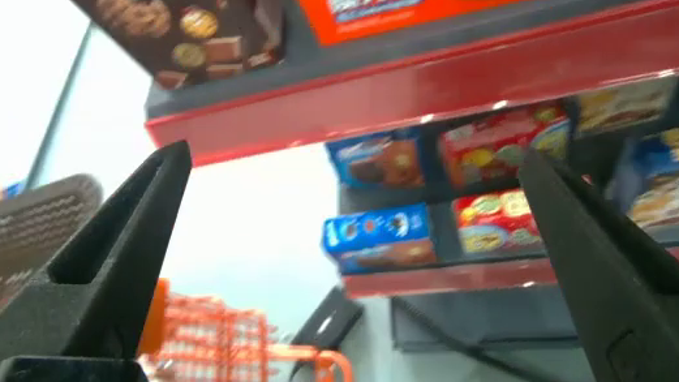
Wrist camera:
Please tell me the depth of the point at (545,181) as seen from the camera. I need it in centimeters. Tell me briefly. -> I'd say 11.2 centimeters.
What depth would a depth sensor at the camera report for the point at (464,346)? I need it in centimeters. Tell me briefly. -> It's 75.3 centimeters away.
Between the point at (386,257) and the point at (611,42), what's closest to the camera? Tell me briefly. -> That's the point at (611,42).
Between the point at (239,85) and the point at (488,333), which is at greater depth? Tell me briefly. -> Looks like the point at (488,333).
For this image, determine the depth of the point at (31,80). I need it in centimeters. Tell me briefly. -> It's 160.1 centimeters away.
